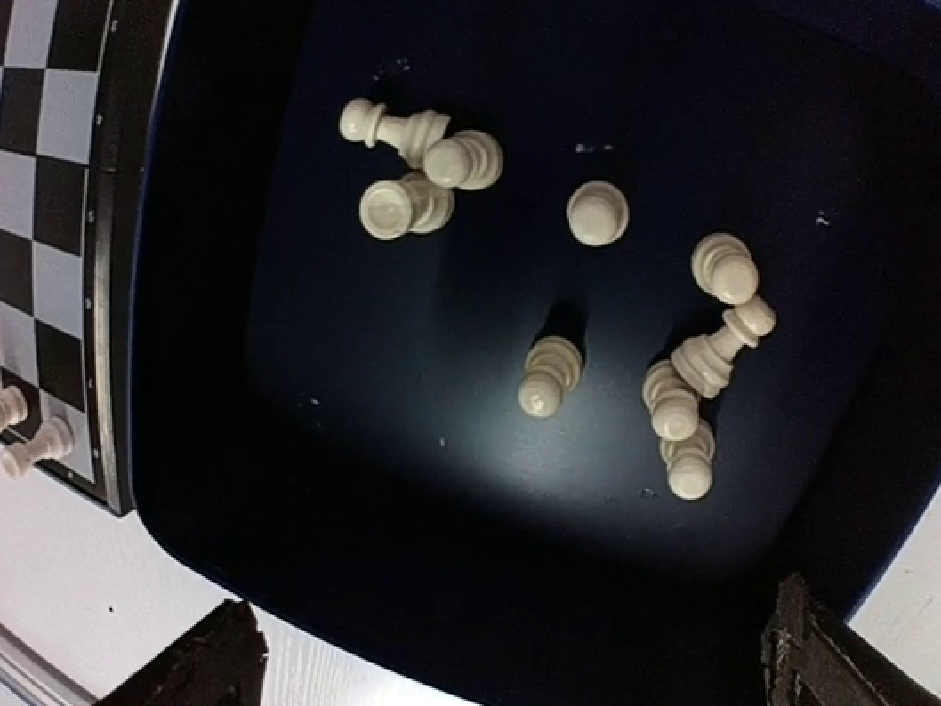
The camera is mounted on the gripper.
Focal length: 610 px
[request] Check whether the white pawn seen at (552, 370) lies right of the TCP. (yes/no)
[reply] yes
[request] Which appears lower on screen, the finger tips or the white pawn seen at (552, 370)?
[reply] the finger tips
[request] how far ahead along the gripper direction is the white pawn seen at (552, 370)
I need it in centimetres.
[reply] 7.6 cm
